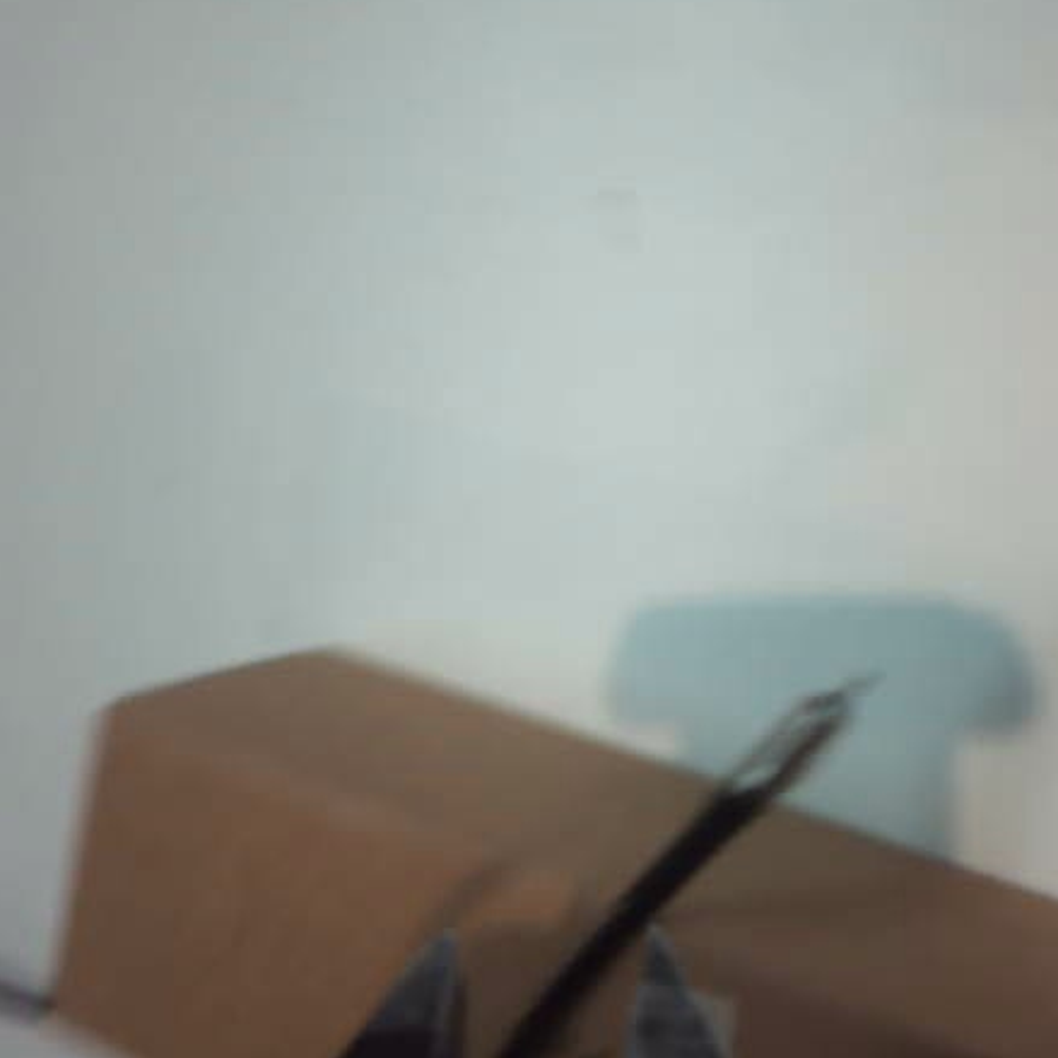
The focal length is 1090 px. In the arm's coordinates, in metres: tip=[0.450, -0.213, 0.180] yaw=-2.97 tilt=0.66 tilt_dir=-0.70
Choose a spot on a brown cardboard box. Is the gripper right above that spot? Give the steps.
Brown cardboard box: pixel (302, 813)
Going straight down, the gripper lands at: (920, 712)
Gap right in the picture ≈ -0.093 m
Gap up in the picture ≈ -0.017 m
Picture right, in the arm's axes = (cos(yaw), sin(yaw)) = (cos(-2.97), sin(-2.97)) = (-0.985, -0.171)
Picture up, in the arm's axes = (-sin(yaw), cos(yaw)) = (0.171, -0.985)
Move = gap right * picture right + gap up * picture up = -0.093 * (-0.985, -0.171) + (-0.017) * (0.171, -0.985) = (0.089, 0.033) m
New position = tip + move = (0.450, -0.213) + (0.089, 0.033) = (0.539, -0.180) m
Distance to move = sqrt(0.089^2 + 0.033^2) = 0.095 m
Lined up (within 0.02 m)? 0.095 >= 0.02, so no
